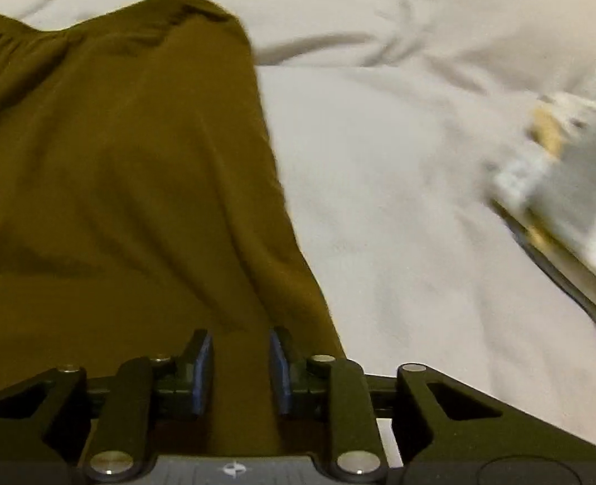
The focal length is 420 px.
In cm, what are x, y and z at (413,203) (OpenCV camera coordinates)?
(6.4, -2.1, 22.2)

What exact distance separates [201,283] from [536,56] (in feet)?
1.076

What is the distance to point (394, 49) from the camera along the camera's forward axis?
11.77 inches

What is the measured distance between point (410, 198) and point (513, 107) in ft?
0.475

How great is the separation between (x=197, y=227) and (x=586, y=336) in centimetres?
21.6

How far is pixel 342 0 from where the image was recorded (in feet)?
1.061

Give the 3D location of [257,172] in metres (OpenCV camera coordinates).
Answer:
(-0.020, -0.035, 0.205)

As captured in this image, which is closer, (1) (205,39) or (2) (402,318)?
(2) (402,318)

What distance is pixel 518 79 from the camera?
0.952ft

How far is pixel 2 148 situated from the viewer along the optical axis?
0.633 feet

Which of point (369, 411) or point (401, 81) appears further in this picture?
point (401, 81)

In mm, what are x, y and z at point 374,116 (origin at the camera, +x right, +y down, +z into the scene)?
(51, -80, 255)

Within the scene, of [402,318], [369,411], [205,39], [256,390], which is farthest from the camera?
[205,39]

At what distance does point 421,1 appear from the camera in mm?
336

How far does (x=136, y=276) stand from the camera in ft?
0.515

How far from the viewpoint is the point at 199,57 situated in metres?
0.241

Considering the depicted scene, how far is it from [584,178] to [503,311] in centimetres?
11.0

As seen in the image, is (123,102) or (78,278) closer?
(78,278)

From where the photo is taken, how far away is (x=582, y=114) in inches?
10.33

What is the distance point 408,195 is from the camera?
0.734ft

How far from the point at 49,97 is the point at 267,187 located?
0.146 m

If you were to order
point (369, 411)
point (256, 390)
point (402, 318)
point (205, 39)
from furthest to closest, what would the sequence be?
point (205, 39), point (402, 318), point (256, 390), point (369, 411)

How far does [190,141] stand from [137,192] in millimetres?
42
